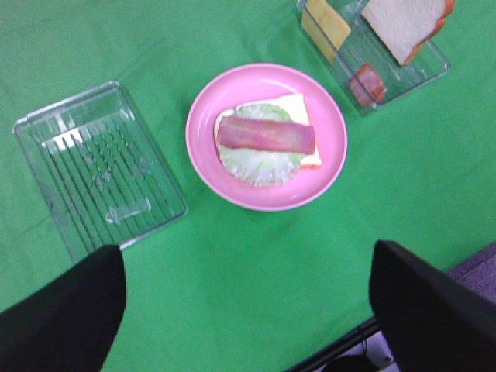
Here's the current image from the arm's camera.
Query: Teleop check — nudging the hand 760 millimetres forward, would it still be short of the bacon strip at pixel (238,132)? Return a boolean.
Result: false
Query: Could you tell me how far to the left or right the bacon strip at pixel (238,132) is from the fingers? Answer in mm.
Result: left 5 millimetres
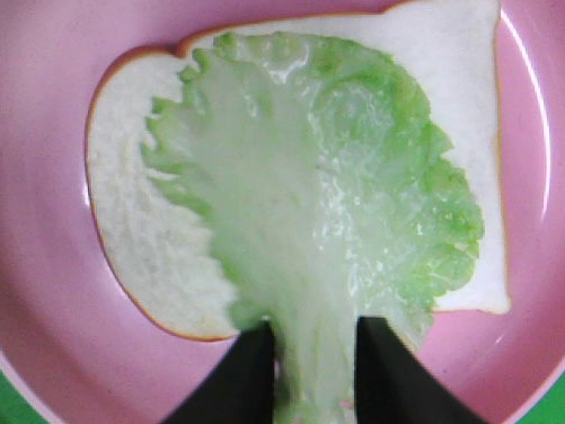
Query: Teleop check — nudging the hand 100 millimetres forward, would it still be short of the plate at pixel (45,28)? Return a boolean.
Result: false
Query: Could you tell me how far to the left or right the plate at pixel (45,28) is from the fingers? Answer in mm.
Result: left 75 millimetres
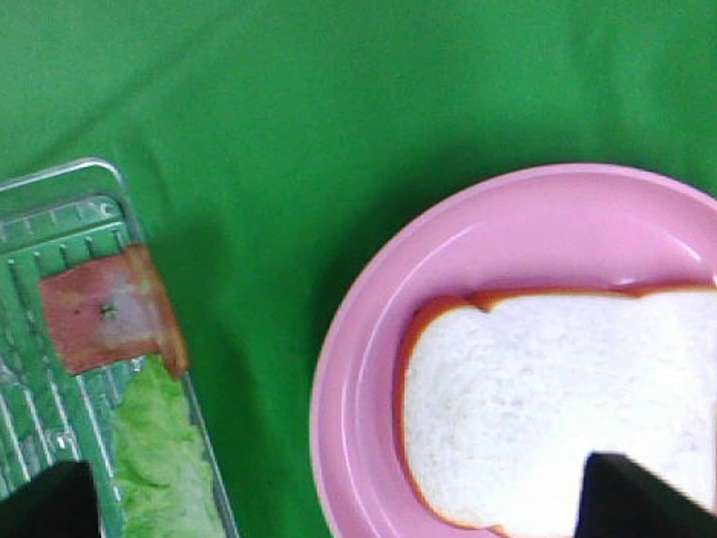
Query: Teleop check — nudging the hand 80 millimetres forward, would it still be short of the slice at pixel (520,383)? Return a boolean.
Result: true
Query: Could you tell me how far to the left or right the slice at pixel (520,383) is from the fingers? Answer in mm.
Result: right 76 millimetres
